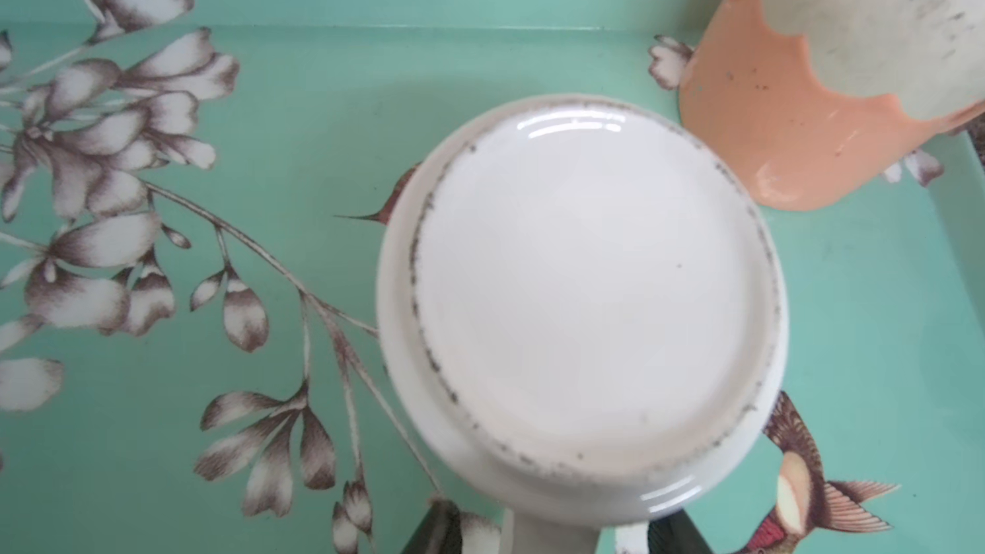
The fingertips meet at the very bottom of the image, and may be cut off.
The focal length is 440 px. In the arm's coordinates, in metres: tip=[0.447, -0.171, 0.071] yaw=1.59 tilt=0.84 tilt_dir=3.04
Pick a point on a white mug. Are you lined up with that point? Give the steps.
White mug: at (596, 290)
Going straight down, the gripper lands at: (550, 533)
Gap right in the image ≈ 0.003 m
Gap up in the image ≈ 0.039 m
Image right, in the arm's axes = (cos(yaw), sin(yaw)) = (cos(1.59), sin(1.59)) = (-0.019, 1.000)
Image up, in the arm's axes = (-sin(yaw), cos(yaw)) = (-1.000, -0.019)
Move = gap right * image right + gap up * image up = 0.003 * (-0.019, 1.000) + 0.039 * (-1.000, -0.019) = (-0.039, 0.002) m
Target = tip + move = (0.447, -0.171) + (-0.039, 0.002) = (0.408, -0.169) m
Distance to move = sqrt((-0.039)^2 + 0.002^2) = 0.039 m
Lined up (within 0.02 m)? 0.039 >= 0.02, so no
